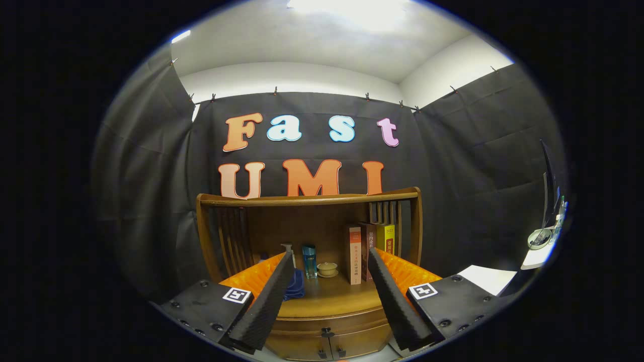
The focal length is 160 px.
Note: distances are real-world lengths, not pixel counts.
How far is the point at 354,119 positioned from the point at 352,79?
136.9 centimetres

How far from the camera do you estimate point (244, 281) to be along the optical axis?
0.281 feet

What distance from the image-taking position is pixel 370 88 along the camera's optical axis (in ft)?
6.21

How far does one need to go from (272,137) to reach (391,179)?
0.88 metres

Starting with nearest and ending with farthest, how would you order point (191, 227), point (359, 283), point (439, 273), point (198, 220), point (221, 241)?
point (198, 220) < point (221, 241) < point (359, 283) < point (191, 227) < point (439, 273)

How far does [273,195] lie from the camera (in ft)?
3.04

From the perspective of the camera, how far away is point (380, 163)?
1122 mm

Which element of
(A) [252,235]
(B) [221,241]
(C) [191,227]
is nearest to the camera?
(B) [221,241]

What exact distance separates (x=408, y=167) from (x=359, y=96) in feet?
2.87

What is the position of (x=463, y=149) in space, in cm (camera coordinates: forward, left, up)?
(91.8, -107.3, 34.2)

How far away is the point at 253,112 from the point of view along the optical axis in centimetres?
103.3

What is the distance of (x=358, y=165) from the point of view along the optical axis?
1077 mm

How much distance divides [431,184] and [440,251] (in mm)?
671

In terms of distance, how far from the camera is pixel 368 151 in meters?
1.12

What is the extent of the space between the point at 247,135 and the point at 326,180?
0.65 meters

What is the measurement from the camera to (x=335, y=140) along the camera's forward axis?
1.08 meters

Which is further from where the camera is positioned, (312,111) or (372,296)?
(312,111)

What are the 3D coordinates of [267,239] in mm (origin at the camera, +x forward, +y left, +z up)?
(647, 255, -254)

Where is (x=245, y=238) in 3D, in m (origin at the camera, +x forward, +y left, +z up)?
(0.587, 0.330, -0.237)

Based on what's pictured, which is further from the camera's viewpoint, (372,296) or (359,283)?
(359,283)

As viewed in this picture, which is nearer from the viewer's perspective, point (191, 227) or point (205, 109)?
point (191, 227)

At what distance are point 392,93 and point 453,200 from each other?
2.06 meters

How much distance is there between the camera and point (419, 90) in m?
1.72
